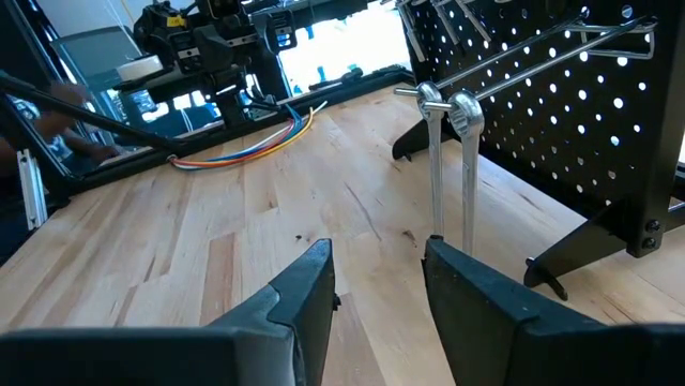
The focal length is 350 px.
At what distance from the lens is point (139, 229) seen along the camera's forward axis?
479 millimetres

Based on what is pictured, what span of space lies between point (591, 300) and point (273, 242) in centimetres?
28.2

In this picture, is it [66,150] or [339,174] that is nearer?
[339,174]

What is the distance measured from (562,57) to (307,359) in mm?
242

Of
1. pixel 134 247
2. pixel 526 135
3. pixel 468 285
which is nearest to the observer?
pixel 468 285

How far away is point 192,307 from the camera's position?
0.319m

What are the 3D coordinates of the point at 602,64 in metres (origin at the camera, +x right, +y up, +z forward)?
(0.151, 0.077, 0.204)

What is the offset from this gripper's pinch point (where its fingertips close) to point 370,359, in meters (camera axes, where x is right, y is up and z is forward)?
(0.004, -0.092, 0.122)

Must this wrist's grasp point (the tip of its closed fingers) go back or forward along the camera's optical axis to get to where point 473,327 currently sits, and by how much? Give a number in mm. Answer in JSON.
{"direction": "back", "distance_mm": 38}

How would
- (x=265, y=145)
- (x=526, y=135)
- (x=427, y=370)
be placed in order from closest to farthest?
(x=427, y=370)
(x=526, y=135)
(x=265, y=145)

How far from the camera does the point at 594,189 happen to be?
24.7 centimetres

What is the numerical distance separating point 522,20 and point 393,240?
0.671 ft

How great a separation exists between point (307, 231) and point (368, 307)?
13.1cm

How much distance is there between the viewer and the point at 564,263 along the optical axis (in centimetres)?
24.0

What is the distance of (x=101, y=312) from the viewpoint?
34.6 cm

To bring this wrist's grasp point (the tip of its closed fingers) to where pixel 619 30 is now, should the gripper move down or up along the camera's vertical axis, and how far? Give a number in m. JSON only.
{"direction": "up", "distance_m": 0.104}

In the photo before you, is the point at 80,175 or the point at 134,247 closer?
the point at 134,247

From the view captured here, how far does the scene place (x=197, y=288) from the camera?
0.340 metres

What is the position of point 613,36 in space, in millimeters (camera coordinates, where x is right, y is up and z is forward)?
(142, 84, 184)

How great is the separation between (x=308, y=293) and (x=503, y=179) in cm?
34.0

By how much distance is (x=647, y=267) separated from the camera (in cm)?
23.6

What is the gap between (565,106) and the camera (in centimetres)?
24.6

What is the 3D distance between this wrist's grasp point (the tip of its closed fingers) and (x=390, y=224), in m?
0.241

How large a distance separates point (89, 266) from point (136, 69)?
77.8 cm

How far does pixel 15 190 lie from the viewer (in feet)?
2.264

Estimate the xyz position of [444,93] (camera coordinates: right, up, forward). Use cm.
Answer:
(11.3, 11.9, 41.0)

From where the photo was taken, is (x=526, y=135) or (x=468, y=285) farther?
(x=526, y=135)
